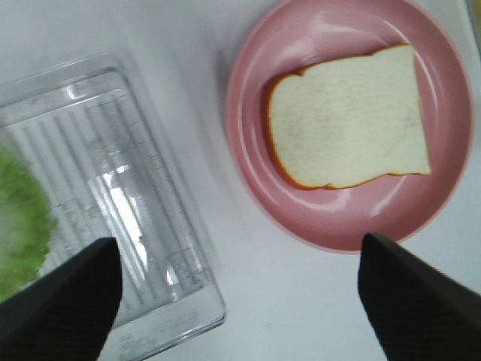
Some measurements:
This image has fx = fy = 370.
Quick one: fingertip distance to the plate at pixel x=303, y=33?
a: 194.4 cm b: 47.1 cm c: 95.7 cm d: 23.2 cm
=> d
